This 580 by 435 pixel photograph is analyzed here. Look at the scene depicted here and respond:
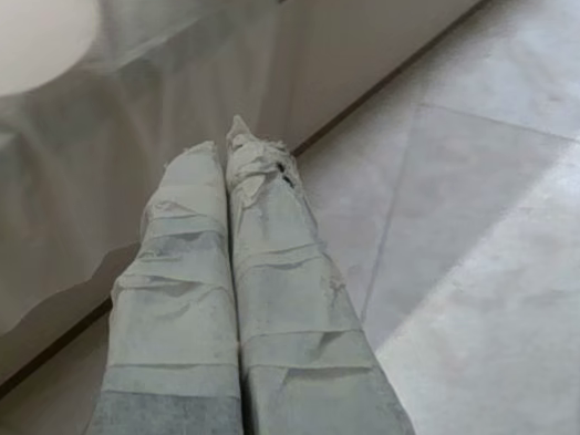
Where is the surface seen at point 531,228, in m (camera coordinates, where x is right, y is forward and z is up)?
(0.433, 1.390, -0.019)

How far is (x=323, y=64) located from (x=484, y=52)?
23.30 inches

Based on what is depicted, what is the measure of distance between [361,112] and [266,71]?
49.2 centimetres

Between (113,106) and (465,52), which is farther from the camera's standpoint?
(465,52)

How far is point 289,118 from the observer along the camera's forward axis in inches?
50.50

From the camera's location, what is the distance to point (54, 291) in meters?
0.931

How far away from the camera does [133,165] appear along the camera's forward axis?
3.023ft

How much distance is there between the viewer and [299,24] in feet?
3.625

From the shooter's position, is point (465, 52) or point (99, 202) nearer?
point (99, 202)

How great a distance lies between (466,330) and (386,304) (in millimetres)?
131

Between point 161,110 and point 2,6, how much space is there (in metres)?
0.238

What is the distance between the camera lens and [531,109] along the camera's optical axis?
1.598m

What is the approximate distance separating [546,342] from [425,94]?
59.6 centimetres

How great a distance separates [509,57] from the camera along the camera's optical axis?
66.91 inches

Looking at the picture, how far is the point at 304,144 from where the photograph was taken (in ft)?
4.715

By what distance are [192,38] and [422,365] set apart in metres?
0.636

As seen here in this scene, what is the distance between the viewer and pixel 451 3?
160.1 centimetres

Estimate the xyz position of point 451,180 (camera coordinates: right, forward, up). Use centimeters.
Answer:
(30.4, 144.6, 7.2)

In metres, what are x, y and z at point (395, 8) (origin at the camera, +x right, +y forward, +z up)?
(0.193, 1.370, 0.391)

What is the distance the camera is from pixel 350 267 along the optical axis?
1290 mm
